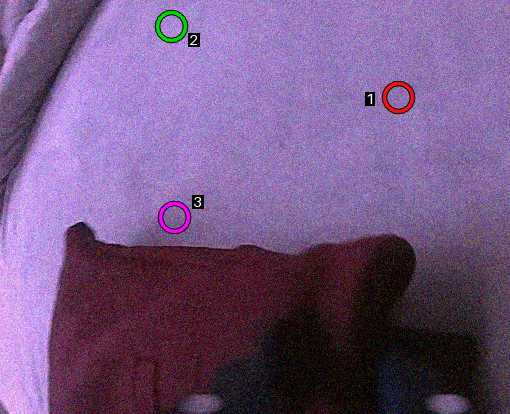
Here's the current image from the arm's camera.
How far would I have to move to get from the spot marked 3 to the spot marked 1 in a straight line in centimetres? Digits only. 17.3
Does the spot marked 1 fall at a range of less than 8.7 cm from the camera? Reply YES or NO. NO
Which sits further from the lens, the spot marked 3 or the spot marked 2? spot marked 2
